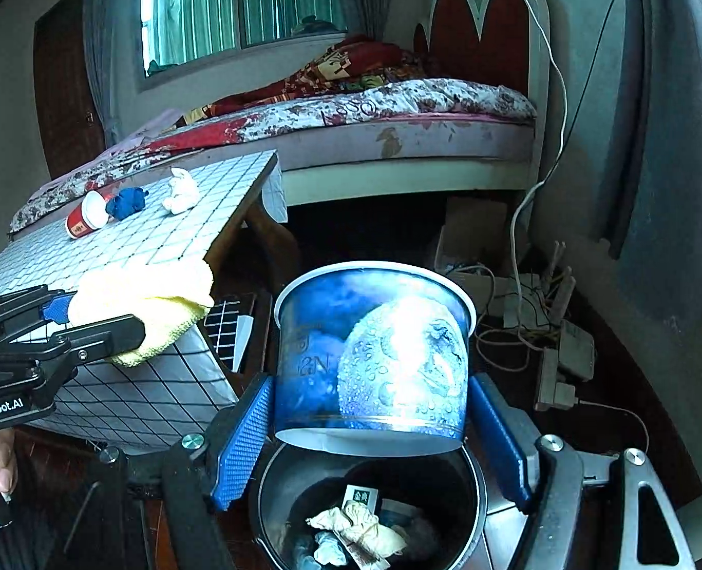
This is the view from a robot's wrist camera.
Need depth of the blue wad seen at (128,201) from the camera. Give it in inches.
The depth is 16.6 inches.

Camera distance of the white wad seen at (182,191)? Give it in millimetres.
374 millimetres.

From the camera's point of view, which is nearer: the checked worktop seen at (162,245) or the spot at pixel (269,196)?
The checked worktop seen at (162,245) is the nearer one.

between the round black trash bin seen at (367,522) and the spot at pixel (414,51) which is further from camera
the spot at pixel (414,51)

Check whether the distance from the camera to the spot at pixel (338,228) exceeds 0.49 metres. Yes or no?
Yes

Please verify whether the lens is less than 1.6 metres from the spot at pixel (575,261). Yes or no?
Yes

